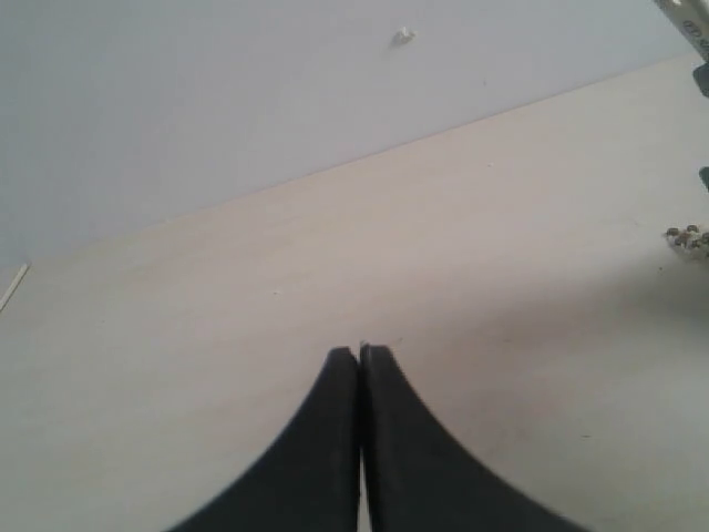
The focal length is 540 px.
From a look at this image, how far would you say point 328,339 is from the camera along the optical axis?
0.425 m

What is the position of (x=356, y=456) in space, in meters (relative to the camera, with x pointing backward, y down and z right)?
(-0.089, 0.035, 0.001)

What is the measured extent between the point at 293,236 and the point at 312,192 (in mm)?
92

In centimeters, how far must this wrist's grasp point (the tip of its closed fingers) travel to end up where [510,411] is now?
24.1

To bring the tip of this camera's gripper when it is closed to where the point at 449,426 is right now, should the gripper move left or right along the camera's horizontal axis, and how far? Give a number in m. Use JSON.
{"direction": "right", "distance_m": 0.057}

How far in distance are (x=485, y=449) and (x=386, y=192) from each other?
0.331 m

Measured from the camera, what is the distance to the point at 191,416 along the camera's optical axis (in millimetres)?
399

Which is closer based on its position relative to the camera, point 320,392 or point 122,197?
point 320,392

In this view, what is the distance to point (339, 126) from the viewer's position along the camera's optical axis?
0.648m

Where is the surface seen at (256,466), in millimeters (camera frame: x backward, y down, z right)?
(-74, 30, -13)

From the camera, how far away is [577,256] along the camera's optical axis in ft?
1.399

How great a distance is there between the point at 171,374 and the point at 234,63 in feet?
1.076

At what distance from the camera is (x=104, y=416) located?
425 millimetres

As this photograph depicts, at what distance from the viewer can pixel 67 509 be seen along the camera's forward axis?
36.2 cm

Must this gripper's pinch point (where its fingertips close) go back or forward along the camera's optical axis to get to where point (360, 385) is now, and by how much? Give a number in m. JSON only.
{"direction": "back", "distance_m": 0.023}

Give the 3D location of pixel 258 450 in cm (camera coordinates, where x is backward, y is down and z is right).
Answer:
(-35.8, 13.6, -6.1)

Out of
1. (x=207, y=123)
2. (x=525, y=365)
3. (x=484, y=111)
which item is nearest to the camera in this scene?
(x=525, y=365)

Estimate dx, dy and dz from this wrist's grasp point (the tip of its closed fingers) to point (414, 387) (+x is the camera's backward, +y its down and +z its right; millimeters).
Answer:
(-245, 66, 40)

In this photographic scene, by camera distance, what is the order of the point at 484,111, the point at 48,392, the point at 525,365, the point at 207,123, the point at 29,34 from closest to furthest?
the point at 525,365 < the point at 48,392 < the point at 29,34 < the point at 207,123 < the point at 484,111

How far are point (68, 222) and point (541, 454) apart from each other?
583mm

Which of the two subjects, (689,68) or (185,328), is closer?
(185,328)

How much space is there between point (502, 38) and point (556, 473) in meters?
0.488

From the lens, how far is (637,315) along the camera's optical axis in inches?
14.34

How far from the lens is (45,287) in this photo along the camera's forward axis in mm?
624

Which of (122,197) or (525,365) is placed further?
(122,197)

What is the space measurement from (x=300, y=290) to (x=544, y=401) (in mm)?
232

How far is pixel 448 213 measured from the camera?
52.6 cm
